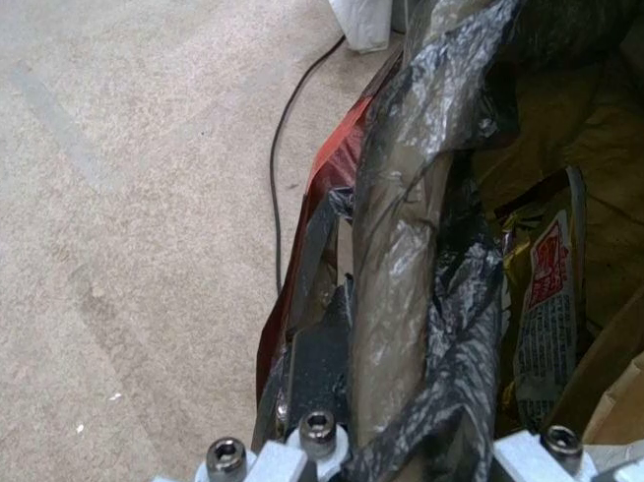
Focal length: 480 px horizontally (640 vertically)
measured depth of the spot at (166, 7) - 103 cm
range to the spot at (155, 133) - 76 cm
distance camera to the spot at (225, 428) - 45 cm
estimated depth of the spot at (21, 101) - 86 cm
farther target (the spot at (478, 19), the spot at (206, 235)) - the spot at (206, 235)
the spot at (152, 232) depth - 62 cm
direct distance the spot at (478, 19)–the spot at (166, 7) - 102 cm
